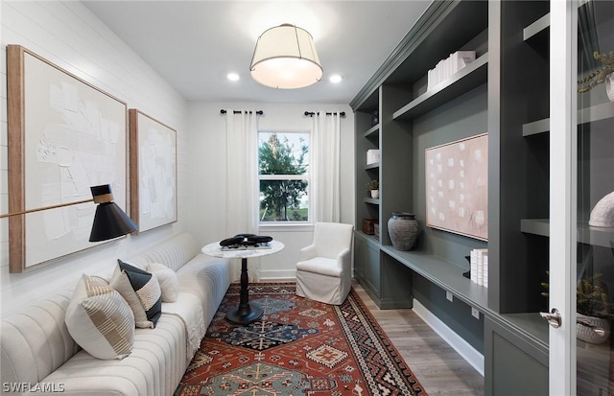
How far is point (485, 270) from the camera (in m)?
1.907
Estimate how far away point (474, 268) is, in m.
2.004
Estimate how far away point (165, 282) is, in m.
2.307
